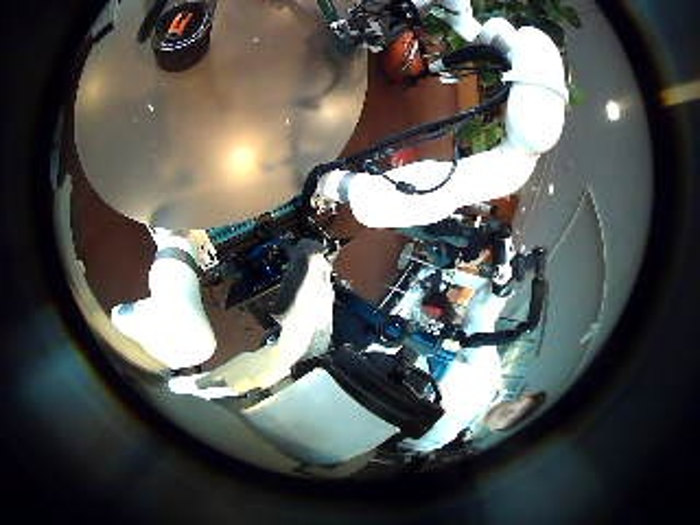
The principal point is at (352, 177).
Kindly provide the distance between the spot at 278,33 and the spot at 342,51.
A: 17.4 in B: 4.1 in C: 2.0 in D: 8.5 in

D: 8.5 in

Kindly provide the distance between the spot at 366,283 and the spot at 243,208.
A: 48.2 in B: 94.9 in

B: 94.9 in

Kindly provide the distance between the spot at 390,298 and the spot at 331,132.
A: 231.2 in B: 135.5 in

B: 135.5 in

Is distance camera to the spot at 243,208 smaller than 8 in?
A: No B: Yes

A: No

